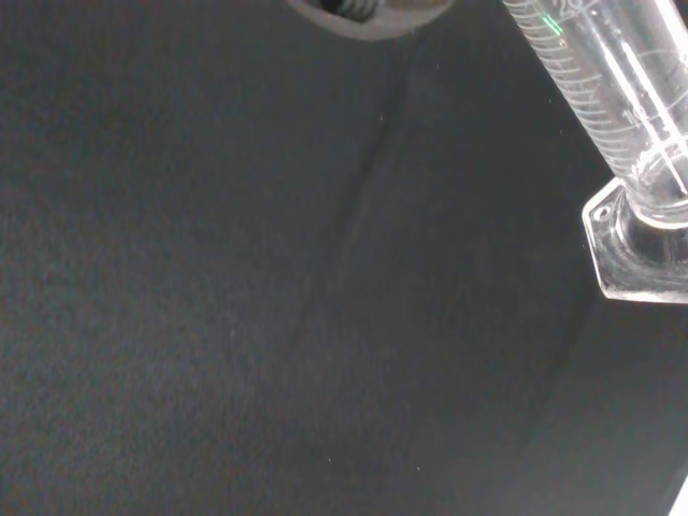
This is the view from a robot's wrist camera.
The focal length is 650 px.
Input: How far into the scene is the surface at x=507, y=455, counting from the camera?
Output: approximately 46.1 centimetres
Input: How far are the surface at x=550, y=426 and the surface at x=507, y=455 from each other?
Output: approximately 4.3 centimetres
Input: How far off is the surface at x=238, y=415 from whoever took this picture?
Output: approximately 33.0 centimetres
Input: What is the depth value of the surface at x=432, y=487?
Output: approximately 42.7 centimetres
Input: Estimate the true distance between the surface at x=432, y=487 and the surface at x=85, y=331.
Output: approximately 25.2 centimetres
